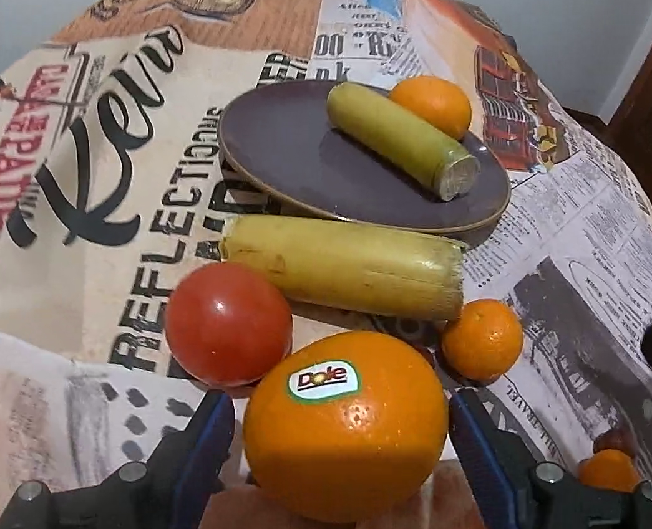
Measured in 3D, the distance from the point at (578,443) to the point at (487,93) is 34.6 cm.
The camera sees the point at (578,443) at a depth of 14.5 cm.
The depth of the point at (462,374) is 15.8 cm.
